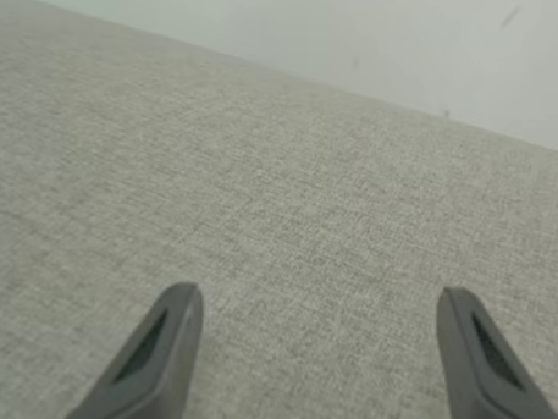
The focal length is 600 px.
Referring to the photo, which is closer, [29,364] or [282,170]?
[29,364]

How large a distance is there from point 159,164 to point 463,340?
0.106 meters

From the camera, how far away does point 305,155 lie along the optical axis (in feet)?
0.623

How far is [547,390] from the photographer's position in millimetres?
120

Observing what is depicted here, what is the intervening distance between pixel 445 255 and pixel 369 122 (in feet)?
0.271

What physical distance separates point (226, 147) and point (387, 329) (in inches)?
3.27

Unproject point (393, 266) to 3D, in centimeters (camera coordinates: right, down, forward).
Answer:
(2.8, 1.4, 14.7)

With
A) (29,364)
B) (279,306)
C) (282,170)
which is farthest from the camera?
(282,170)

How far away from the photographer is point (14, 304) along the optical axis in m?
0.122

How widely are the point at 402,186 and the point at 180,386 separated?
11.1 centimetres

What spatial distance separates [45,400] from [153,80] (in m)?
0.141

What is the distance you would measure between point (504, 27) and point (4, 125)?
0.403 meters

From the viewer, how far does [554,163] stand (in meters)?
0.217

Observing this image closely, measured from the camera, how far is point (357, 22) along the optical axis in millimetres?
516

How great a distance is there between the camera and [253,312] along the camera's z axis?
12.8cm

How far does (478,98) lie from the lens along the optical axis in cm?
50.3

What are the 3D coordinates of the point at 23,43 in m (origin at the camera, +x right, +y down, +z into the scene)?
(-0.096, -0.063, 0.234)

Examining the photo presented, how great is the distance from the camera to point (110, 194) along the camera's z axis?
0.155 m

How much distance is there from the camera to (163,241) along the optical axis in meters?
0.142

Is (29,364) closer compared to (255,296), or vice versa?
(29,364)

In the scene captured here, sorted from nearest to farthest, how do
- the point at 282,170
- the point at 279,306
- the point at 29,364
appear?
1. the point at 29,364
2. the point at 279,306
3. the point at 282,170

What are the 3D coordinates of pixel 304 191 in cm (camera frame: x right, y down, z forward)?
(0.7, -0.5, 17.1)
